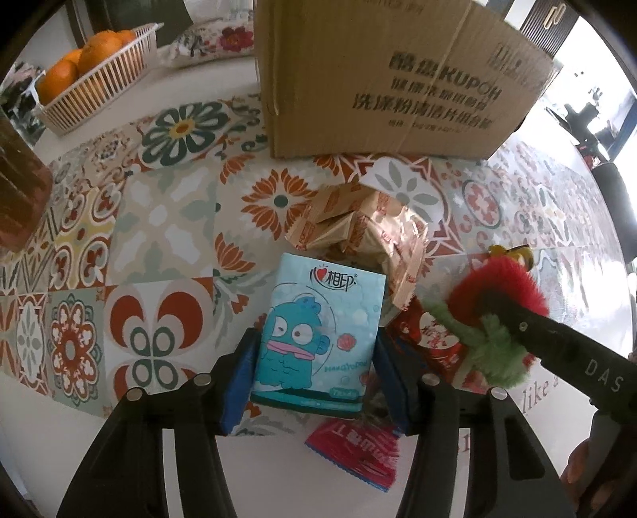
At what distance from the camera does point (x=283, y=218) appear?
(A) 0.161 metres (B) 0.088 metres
(A)
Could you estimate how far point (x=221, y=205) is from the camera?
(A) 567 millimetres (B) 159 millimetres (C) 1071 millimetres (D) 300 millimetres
(B)
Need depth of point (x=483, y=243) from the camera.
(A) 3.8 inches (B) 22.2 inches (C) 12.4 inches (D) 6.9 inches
(D)
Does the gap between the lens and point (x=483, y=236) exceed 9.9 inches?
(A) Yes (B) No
(B)
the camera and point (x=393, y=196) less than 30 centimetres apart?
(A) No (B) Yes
(B)
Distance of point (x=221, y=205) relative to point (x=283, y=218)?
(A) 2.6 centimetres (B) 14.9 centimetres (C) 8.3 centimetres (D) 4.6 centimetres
(D)
